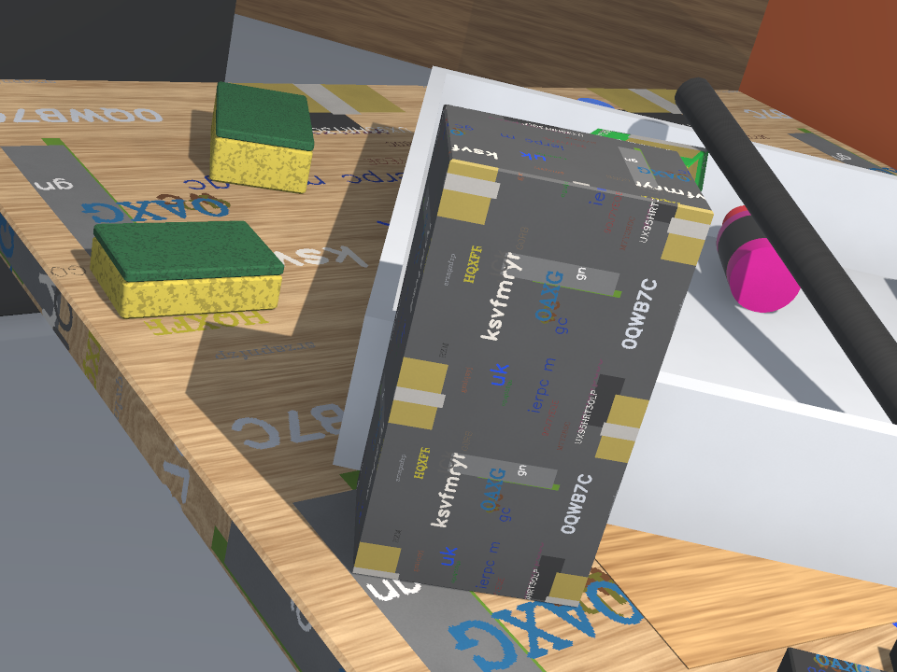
Measured from the camera, is the bottle seen at x=753, y=264 farther than the box seen at x=522, y=355?
[A] Yes
[B] No
A
Report the depth value at the sponge seen at x=184, y=268.
[A] 61.9 cm
[B] 99.8 cm
A
Next: the point at x=819, y=279 or the point at x=560, y=265, which is closer to the camera?
[A] the point at x=819, y=279
[B] the point at x=560, y=265
B
